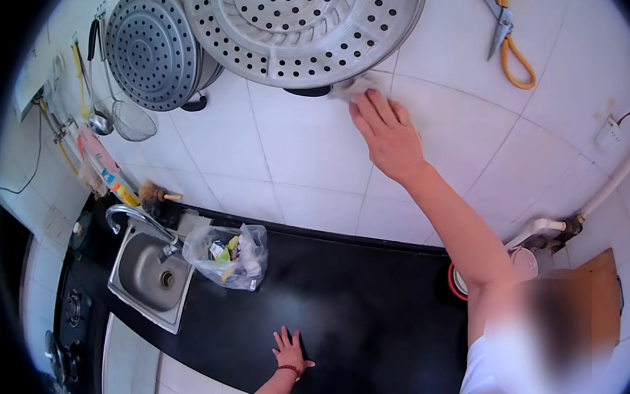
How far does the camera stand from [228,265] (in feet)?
2.127

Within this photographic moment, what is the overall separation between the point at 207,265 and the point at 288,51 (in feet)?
2.121

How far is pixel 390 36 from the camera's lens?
0.160m

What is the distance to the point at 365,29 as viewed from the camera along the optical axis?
0.162m

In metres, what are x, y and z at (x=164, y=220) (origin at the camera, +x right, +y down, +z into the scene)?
(-0.625, 0.090, 0.766)

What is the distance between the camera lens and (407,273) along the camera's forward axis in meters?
0.726

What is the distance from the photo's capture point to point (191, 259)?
633 mm

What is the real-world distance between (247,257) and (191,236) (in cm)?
21.8

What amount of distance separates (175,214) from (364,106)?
2.821ft

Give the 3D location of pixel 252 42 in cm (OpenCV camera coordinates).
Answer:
(-7.2, -16.8, 19.5)

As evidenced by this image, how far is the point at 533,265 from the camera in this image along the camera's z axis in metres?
0.440

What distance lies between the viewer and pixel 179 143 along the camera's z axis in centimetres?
55.7

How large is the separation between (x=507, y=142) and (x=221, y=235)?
3.267 feet

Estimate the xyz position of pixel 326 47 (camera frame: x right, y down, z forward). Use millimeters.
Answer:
(8, -150, 188)

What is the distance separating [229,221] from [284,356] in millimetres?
547

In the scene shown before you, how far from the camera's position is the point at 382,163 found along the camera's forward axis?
1.092ft

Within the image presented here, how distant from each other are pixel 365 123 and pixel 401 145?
0.064 metres

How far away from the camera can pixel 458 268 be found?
27.6 cm
